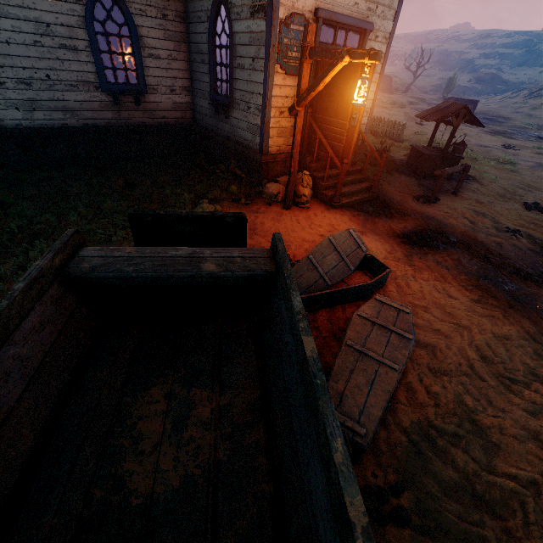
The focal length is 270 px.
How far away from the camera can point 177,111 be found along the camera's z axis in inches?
342

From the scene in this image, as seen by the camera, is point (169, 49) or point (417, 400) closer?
point (417, 400)

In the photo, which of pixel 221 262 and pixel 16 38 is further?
pixel 16 38

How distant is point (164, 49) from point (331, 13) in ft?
15.6

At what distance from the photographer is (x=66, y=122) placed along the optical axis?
7.24 metres

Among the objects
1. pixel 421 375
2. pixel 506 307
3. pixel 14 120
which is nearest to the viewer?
pixel 421 375

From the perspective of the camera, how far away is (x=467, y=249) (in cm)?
586

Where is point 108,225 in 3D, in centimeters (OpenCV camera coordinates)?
(-314, -89, 521)

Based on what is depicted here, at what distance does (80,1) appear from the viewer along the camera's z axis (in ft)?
20.6

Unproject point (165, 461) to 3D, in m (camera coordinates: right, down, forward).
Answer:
(-0.59, 1.05, 1.49)

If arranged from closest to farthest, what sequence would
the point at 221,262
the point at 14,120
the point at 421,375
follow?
the point at 221,262 → the point at 421,375 → the point at 14,120

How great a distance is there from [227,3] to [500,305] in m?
8.21

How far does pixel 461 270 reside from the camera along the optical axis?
202 inches

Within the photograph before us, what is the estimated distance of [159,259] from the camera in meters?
2.04

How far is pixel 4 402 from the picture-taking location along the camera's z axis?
136cm

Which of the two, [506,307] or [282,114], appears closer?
[506,307]

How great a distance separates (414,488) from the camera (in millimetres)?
2289

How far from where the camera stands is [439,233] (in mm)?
6352

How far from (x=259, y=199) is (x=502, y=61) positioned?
85343mm

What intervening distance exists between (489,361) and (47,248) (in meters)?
6.76

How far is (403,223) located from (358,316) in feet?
14.0

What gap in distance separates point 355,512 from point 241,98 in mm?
7814

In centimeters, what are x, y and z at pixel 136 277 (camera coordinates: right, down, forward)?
(-95, 4, 191)
